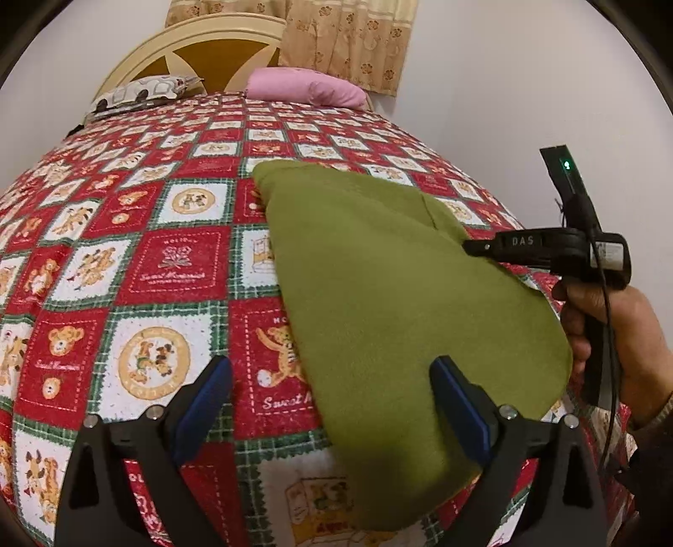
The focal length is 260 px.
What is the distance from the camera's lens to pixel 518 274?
27.0 cm

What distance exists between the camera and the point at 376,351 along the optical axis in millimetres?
118

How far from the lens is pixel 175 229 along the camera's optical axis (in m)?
0.209

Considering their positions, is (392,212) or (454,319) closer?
(454,319)

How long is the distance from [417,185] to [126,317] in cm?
42.5

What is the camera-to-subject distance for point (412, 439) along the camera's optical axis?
9.0cm

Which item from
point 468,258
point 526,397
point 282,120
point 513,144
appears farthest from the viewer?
point 513,144

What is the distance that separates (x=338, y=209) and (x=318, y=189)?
0.104 ft

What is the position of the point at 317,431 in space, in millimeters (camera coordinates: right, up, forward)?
(-6, -75, 119)

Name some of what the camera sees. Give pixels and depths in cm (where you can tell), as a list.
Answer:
- green cloth [390, 294]: 14.2 cm
- bedspread [168, 261]: 18.0 cm
- headboard [202, 46]
- pink pillow [303, 88]: 83.1 cm

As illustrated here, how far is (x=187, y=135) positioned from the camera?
416 millimetres

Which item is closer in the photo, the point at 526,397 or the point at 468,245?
the point at 526,397

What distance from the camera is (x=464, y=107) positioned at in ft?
4.039

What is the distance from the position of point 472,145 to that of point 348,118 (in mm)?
1052

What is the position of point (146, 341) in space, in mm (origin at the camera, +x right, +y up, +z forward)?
(-116, -34, 130)

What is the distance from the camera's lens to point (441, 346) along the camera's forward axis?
0.123 meters

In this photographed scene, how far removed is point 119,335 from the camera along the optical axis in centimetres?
12.7

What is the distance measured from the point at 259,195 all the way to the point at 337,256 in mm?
166
